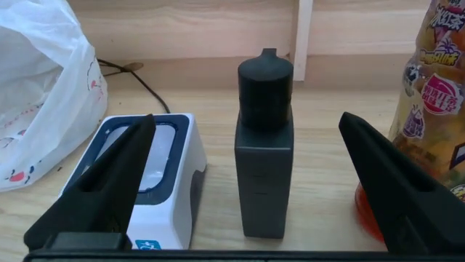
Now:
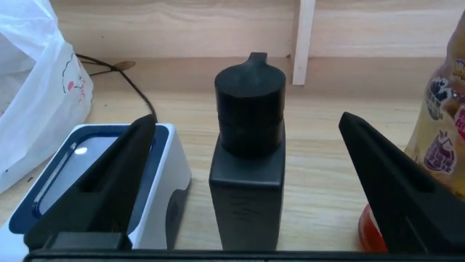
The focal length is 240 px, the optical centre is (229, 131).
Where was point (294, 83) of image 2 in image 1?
[294, 79]
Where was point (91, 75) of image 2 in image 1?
[104, 75]
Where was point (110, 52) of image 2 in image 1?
[119, 54]
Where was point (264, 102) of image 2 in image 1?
[277, 85]
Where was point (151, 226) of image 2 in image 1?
[180, 196]
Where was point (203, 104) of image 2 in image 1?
[212, 100]
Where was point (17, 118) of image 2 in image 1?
[50, 113]
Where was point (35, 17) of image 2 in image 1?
[61, 23]
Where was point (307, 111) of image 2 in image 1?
[307, 104]
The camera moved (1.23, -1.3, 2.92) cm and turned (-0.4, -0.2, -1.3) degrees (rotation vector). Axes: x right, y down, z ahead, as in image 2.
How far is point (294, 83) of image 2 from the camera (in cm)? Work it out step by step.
Same point in image 1: (294, 79)
Lens distortion: small
With the camera's turn undone = (294, 79) rotated by (0.4, 0.2, 1.3) degrees = (296, 79)
Disparity in y = 79 − 83 = -4 px, too small to triangulate
Depth by eye ≈ 35.3 cm
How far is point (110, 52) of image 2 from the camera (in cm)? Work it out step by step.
Same point in image 1: (119, 54)
Lens distortion: small
With the camera's turn undone = (119, 54) rotated by (0.4, 0.2, 1.3) degrees = (122, 50)
Disparity in x = 122 − 110 = 12 px
Pixels from centre = 122 − 229 = -107 px
Depth = (focal length × move right − pixels from centre × move ahead) ÷ disparity = (240 × 1.23 − (-107) × 2.92) ÷ 12 = (295.2 − (-312.44)) ÷ 12 = 607.64 ÷ 12 = 50.6 cm
